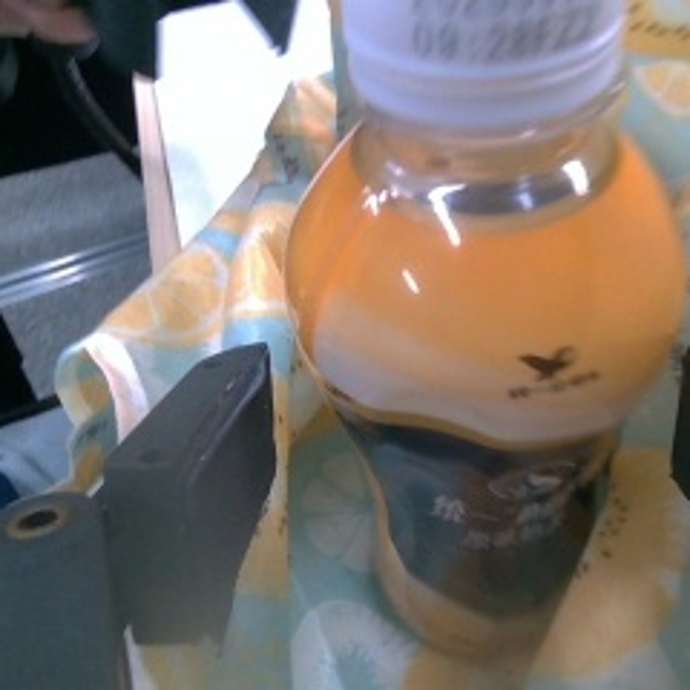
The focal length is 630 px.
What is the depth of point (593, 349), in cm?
7.7
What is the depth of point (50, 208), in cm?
147.7
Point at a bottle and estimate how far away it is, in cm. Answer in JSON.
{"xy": [484, 265], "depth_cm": 7.0}
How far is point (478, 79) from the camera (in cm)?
6.0
